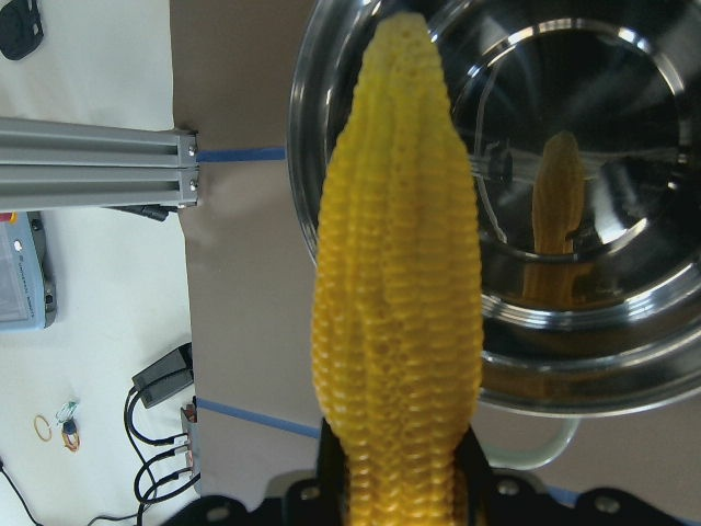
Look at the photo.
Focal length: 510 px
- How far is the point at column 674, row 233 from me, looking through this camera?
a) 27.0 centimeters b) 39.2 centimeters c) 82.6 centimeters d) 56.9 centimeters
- a) 27.0 centimeters
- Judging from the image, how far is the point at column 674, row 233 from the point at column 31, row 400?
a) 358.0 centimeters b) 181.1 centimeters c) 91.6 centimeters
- c) 91.6 centimeters
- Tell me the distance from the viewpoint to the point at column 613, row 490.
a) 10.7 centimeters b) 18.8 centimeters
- a) 10.7 centimeters
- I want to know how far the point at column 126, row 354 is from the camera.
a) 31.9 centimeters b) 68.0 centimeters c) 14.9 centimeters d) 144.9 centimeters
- b) 68.0 centimeters
